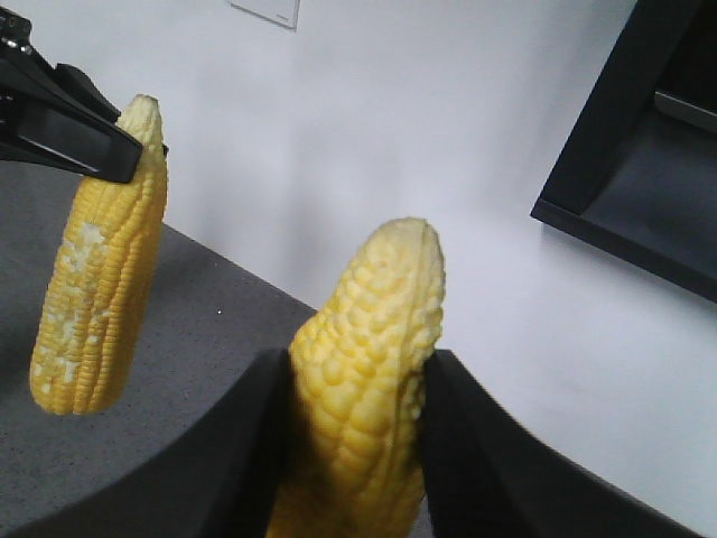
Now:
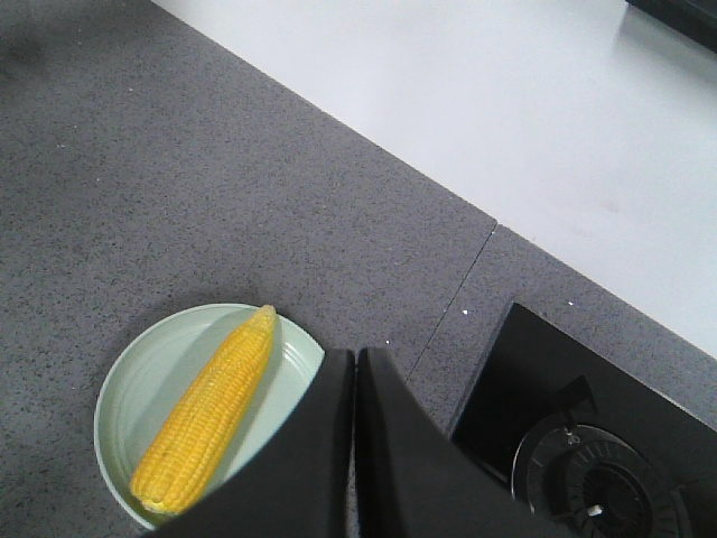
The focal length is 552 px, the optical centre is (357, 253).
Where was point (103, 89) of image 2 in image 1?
hidden
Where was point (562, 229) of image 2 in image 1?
[532, 408]
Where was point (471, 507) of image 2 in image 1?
on the gripper
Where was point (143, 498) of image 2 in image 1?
out of view
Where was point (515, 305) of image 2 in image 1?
hidden
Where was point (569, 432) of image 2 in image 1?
out of view
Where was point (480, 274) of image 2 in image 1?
hidden
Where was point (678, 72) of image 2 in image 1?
[600, 266]
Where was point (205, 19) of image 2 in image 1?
[187, 226]
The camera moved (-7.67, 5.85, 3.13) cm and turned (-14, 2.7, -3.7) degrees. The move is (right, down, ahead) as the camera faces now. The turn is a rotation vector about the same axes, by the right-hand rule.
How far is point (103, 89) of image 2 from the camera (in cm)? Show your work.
Match in image 1: hidden, so can't triangulate
Depth by eye ~ 63.8 cm
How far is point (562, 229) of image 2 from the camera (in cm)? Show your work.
Match in image 1: (532, 408)
Lens distortion: small
With the camera's turn undone = (532, 408) rotated by (14, -2.7, 3.7) degrees = (492, 278)
Disparity in x = 492 - 562 = -70 px
Pixels from centre = 492 - 357 = 135 px
Depth = (focal length * move right - pixels from centre * move ahead) / disparity = (552 * (-7.67) - 135 * 3.13) / (-70) = (-4233.84 - 422.55) / (-70) = -4656.39 / (-70) = 66.5 cm
